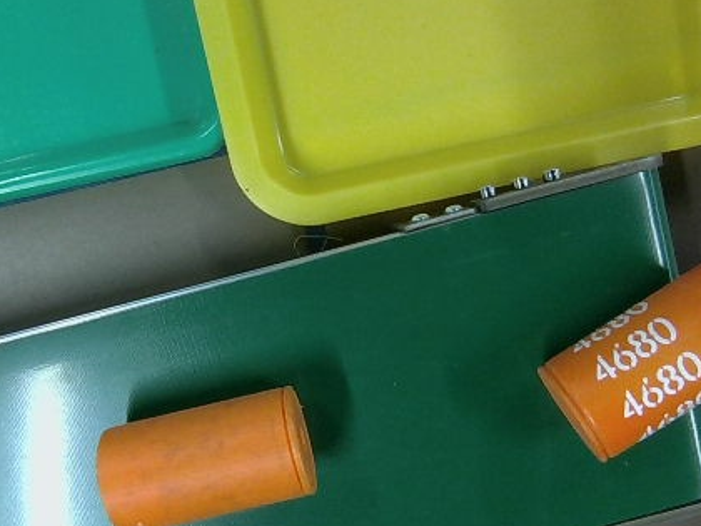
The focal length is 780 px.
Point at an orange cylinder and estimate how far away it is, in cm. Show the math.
Position in the image: (691, 339)
Endpoints: (629, 309), (690, 407)
Apparent size = sqrt((690 - 629)**2 + (407 - 309)**2) = 115 px
True size ~ 4.7 cm
Distance from the camera = focal length * true size / apparent size = 780 * 4.7 / 115 = 31.9 cm
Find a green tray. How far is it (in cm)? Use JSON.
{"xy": [409, 339], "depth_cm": 33.9}
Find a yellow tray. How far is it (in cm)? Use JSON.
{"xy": [404, 55], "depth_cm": 38.6}
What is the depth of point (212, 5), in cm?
35.3
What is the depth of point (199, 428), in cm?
32.1
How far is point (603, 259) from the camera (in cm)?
33.6
